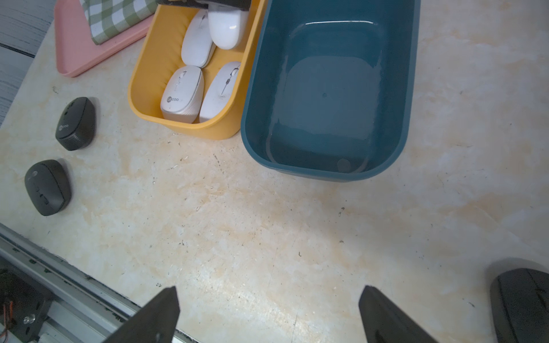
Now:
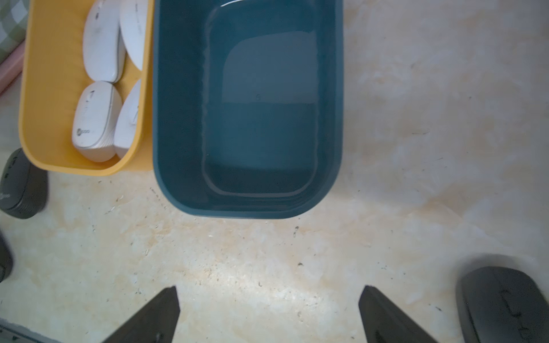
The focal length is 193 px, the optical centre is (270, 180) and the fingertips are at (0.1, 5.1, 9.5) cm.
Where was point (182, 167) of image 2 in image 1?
[256, 134]
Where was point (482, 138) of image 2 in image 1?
[520, 158]
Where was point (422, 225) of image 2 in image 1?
[460, 224]
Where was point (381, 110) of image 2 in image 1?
[430, 123]
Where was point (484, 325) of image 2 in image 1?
[519, 320]
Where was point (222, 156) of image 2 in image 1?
[285, 136]
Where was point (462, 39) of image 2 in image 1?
[506, 79]
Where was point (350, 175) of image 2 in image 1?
[397, 171]
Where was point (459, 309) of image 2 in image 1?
[493, 308]
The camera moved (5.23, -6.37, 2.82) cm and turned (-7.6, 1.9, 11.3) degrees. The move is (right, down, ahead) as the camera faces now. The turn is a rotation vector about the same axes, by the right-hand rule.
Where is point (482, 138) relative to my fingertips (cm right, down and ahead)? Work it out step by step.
Match in image 1: (520, 158)
Lens distortion: small
Without the rotation = (520, 158) rotated by (7.6, -1.9, -11.3) degrees = (502, 85)
Shift in y = 85 - 138 = -53 px
Pixels from centre = 85 - 180 = -95 px
Depth = (focal length * move down - pixels from centre * move ahead) / shift = (193 * (-6.37) - (-95) * 2.82) / (-53) = (-1229.41 - (-267.9)) / (-53) = -961.51 / (-53) = 18.1 cm
Right of the camera: about 19.9 cm
Down from the camera: about -3.7 cm
Offset = (right, down, depth) - fingertips = (19.9, -3.7, 18.1) - (0.1, 5.1, 9.5) = (19.8, -8.8, 8.6) cm
If I closed now, would that point be between the fingertips? no
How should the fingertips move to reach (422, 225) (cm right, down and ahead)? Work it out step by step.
Match in image 1: (460, 224)
Lens distortion: small
Without the rotation = (460, 224) rotated by (7.6, -1.9, -11.3) degrees = (449, 161)
Shift in y = 161 - 225 = -64 px
Pixels from centre = 161 - 180 = -19 px
Depth = (focal length * move down - pixels from centre * move ahead) / shift = (193 * (-6.37) - (-19) * 2.82) / (-64) = (-1229.41 - (-53.58)) / (-64) = -1175.83 / (-64) = 18.4 cm
Right of the camera: about 14.5 cm
Down from the camera: about 4.0 cm
Offset = (right, down, depth) - fingertips = (14.5, 4.0, 18.4) - (0.1, 5.1, 9.5) = (14.4, -1.1, 8.9) cm
If I closed now, would that point be between the fingertips? no
